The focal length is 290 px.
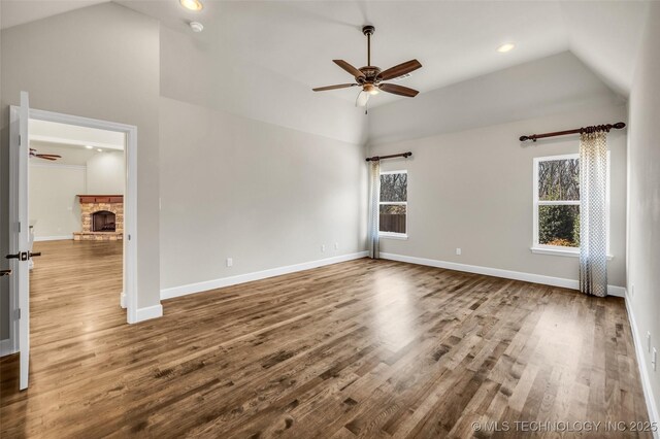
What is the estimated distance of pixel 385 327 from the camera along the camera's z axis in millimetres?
3078

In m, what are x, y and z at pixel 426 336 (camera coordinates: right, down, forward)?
(0.96, 1.17, 2.87)

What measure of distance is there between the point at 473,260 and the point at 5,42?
6.72 metres

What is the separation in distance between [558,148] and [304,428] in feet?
17.3

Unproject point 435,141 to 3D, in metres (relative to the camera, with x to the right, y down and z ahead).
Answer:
(2.19, -1.61, 5.93)

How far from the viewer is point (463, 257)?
5.60 metres

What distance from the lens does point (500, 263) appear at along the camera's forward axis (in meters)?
5.15

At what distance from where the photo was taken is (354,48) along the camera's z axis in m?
4.04

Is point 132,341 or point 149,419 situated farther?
point 132,341

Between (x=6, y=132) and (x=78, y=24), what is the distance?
1294 mm

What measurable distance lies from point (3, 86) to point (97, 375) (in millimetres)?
2579

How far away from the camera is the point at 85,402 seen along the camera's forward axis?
1878mm

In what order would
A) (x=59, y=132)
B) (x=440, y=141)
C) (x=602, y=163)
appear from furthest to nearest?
(x=59, y=132) → (x=440, y=141) → (x=602, y=163)

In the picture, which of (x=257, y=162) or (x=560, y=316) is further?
(x=257, y=162)

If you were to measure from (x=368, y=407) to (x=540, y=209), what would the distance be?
4.63 m

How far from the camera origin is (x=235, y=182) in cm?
464

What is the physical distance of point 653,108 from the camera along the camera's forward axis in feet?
6.78

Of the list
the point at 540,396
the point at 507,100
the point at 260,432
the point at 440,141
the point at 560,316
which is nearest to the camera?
the point at 260,432

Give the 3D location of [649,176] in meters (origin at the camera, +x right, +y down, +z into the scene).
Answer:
(2.35, -0.32, 2.11)

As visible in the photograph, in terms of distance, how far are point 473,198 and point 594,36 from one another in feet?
9.21

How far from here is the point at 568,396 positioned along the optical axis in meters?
1.96

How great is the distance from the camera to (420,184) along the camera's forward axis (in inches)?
244
